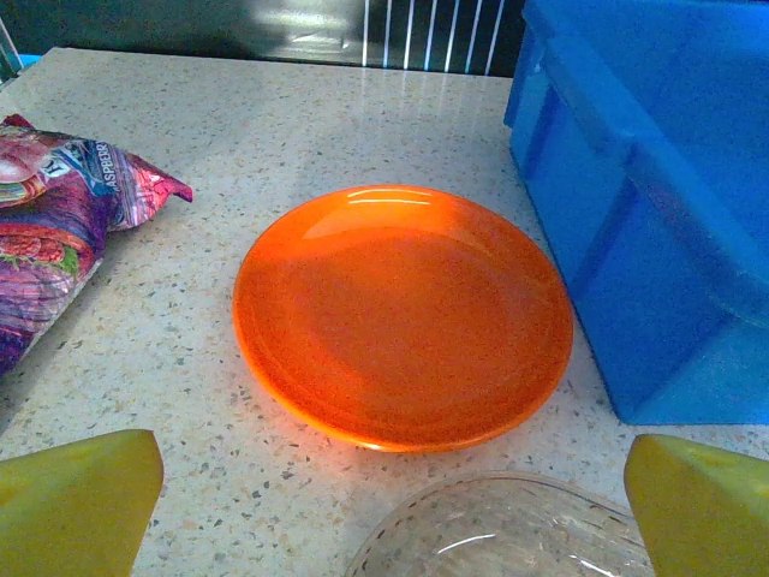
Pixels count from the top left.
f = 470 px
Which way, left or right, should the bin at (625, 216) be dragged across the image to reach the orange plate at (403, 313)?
left
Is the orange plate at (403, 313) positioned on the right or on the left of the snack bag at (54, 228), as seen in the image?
right
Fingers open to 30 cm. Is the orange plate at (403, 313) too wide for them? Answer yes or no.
no
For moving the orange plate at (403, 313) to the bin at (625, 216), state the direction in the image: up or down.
up
